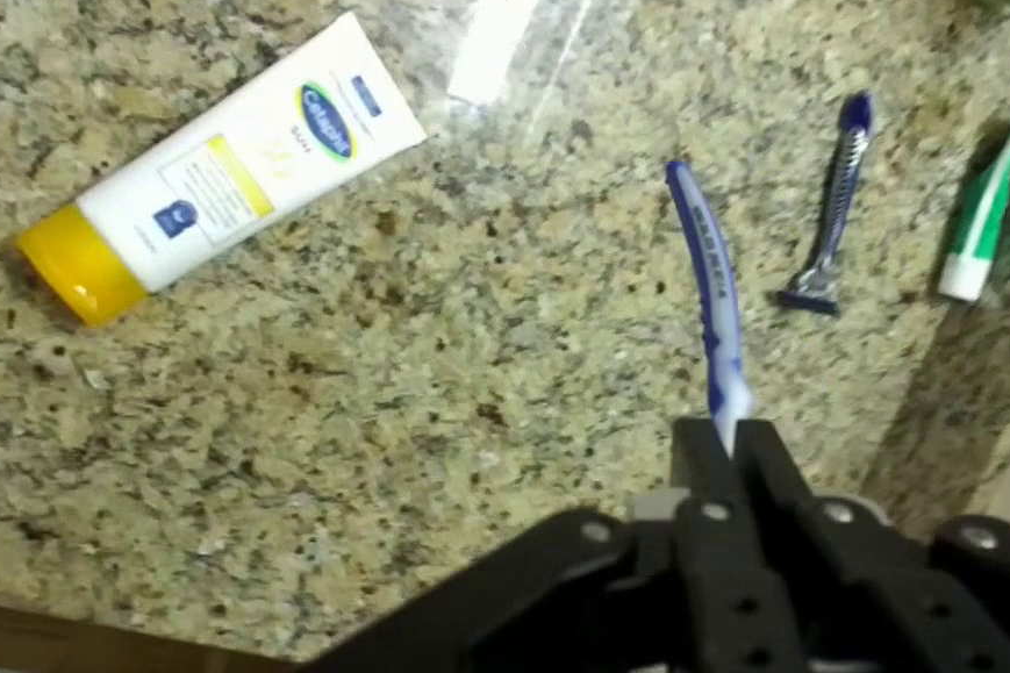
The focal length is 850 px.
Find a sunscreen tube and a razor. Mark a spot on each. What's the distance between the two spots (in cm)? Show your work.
Sunscreen tube: pixel (220, 178), depth ≈ 34.6 cm
Razor: pixel (838, 208), depth ≈ 48.7 cm
Gap across the image ≈ 29.4 cm
Depth gap = 48.7 - 34.6 = 14.1 cm
Total distance = √(gap across the image² + depth gap²) = √(29.4² + 14.1²) = 32.6 cm
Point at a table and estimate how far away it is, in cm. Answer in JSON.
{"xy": [302, 481], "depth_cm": 42.0}
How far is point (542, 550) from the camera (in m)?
0.116
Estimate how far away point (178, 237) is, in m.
0.343
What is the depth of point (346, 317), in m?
0.406
